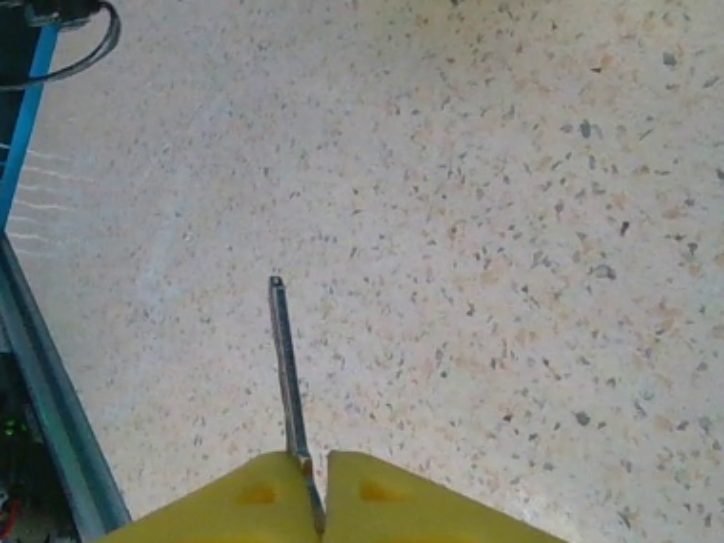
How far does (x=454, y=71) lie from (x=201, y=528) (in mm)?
194

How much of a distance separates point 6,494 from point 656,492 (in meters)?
0.43

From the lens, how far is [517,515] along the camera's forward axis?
20.4 cm

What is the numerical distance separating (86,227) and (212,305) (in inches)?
7.35

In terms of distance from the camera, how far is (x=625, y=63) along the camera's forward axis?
192 millimetres

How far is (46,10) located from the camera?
164 millimetres

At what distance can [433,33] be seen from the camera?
0.812 ft

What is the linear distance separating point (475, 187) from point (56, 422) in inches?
14.18

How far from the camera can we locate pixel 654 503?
0.578 ft

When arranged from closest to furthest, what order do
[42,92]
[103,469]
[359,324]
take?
[359,324]
[103,469]
[42,92]

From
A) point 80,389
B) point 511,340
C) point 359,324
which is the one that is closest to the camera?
point 511,340

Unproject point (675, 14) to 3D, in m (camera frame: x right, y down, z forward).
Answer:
(0.077, -0.063, 0.183)

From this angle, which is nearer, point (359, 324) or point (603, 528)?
point (603, 528)

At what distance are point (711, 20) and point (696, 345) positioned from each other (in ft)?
0.25

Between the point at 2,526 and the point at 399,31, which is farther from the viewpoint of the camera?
the point at 2,526

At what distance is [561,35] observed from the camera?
208 millimetres

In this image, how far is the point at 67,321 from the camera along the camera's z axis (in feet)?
1.60

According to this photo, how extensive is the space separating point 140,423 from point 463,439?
0.22 metres

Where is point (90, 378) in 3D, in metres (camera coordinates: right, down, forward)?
(-0.164, 0.064, 0.445)

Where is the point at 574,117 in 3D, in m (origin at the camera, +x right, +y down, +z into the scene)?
(0.057, -0.042, 0.202)

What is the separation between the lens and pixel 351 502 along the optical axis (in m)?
0.08

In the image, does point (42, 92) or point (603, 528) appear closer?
point (603, 528)

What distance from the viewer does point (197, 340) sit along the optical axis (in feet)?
1.14
